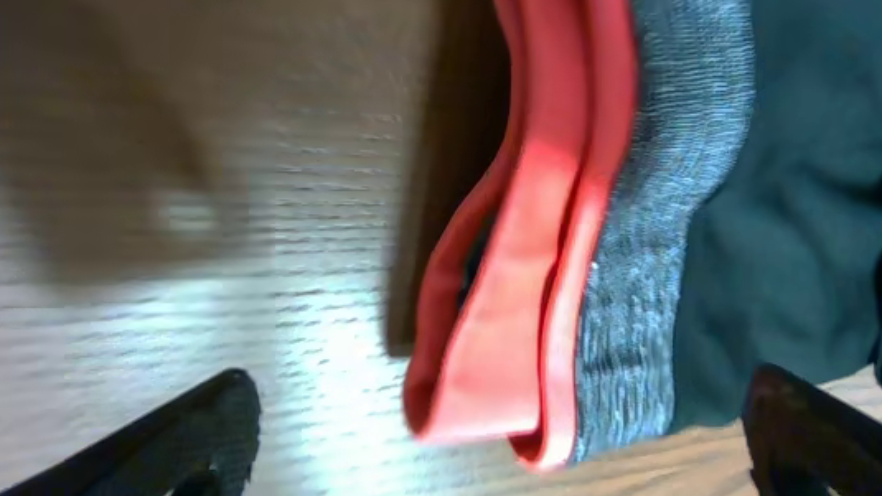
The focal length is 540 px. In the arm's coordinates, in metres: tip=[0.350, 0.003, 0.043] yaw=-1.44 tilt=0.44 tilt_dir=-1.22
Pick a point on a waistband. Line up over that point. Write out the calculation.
Waistband: at (536, 238)
Where the gripper would land: (411, 281)
Error right in the image ≈ 0.023 m
Error up in the image ≈ 0.016 m
Image right, in the arm's axes = (cos(yaw), sin(yaw)) = (cos(-1.44), sin(-1.44)) = (0.130, -0.991)
Image up, in the arm's axes = (-sin(yaw), cos(yaw)) = (0.991, 0.130)
Move = error right × image right + error up × image up = 0.023 × (0.130, -0.991) + 0.016 × (0.991, 0.130) = (0.019, -0.021) m
Target = tip + move = (0.350, 0.003) + (0.019, -0.021) = (0.369, -0.018) m
Length of the move = √(0.019² + (-0.021)²) = 0.028 m
Lined up already (within 0.02 m)? 0.028 ≥ 0.02, so no
